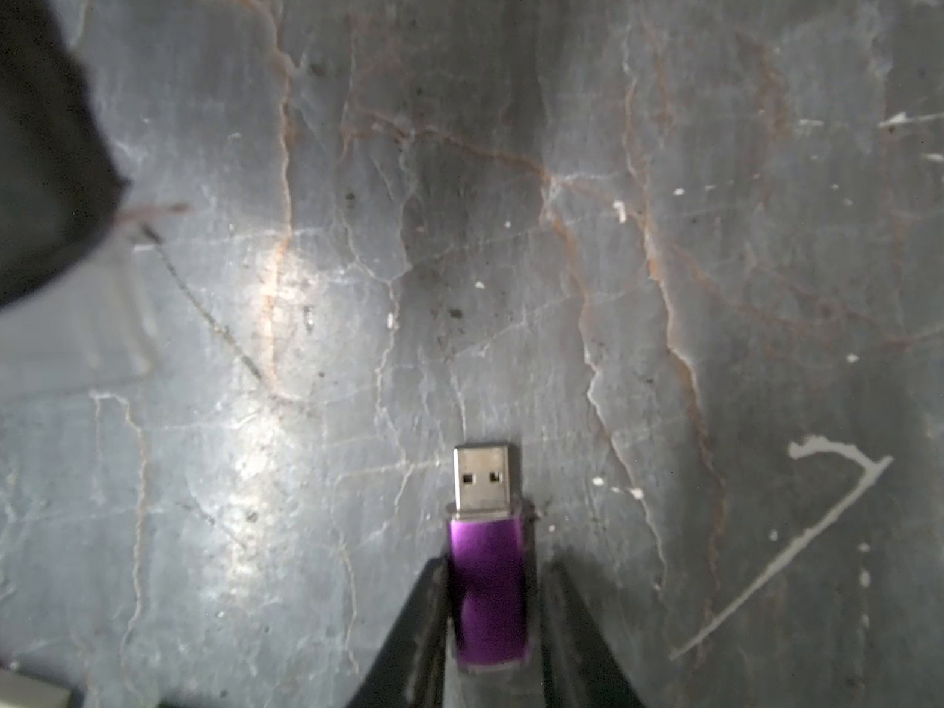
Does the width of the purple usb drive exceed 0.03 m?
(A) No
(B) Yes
(A)
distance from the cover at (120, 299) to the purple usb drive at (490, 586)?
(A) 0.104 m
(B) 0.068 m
(A)
